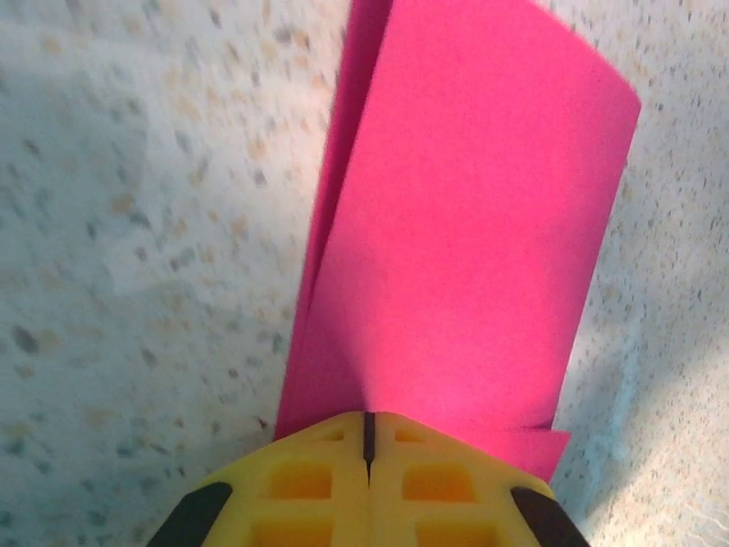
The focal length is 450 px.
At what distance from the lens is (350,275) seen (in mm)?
86

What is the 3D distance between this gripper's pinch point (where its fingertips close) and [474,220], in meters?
0.054

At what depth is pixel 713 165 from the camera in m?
0.182

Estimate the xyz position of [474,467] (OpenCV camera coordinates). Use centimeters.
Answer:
(1.7, 3.0, 6.8)

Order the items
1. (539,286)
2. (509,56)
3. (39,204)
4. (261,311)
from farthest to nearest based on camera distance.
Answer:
(539,286)
(509,56)
(261,311)
(39,204)

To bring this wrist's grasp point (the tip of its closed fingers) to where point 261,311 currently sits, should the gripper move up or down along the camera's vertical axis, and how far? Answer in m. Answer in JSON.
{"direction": "up", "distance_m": 0.028}

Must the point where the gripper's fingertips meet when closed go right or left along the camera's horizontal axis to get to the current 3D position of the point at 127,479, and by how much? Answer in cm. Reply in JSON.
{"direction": "left", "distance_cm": 3.8}

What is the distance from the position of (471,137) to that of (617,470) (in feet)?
0.545

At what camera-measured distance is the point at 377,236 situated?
88mm

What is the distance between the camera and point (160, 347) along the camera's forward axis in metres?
0.068

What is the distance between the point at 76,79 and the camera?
2.19 inches

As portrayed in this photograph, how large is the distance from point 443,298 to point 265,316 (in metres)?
0.043

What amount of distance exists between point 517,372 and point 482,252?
40mm

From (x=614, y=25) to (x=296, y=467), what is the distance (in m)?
0.138

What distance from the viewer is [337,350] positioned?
0.088 meters

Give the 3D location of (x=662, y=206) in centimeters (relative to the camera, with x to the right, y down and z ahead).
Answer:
(10.9, -2.4, 16.1)

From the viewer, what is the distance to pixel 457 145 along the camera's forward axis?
9.6cm

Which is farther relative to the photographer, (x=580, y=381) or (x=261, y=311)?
(x=580, y=381)

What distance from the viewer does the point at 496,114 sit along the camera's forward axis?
3.98 inches

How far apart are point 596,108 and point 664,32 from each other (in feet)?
0.140

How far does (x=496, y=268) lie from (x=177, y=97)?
0.081m

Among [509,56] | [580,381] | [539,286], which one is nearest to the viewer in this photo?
[509,56]

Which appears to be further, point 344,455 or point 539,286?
point 539,286

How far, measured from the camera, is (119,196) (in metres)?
0.061

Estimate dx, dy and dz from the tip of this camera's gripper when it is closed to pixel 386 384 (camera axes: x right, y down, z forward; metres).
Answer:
(0.004, -0.010, 0.004)

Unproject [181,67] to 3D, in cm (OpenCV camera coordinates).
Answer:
(-2.6, -2.9, 6.2)

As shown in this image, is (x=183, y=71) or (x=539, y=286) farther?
(x=539, y=286)
